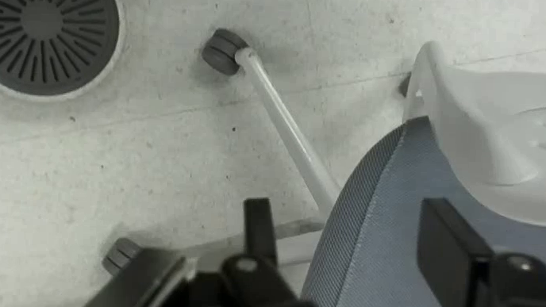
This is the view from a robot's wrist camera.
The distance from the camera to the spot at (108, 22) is 90 centimetres.
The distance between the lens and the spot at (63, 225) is 90 centimetres.
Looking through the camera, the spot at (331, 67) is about 104 centimetres away.
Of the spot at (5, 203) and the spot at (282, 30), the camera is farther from the spot at (282, 30).
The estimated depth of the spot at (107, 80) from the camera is 91 centimetres.
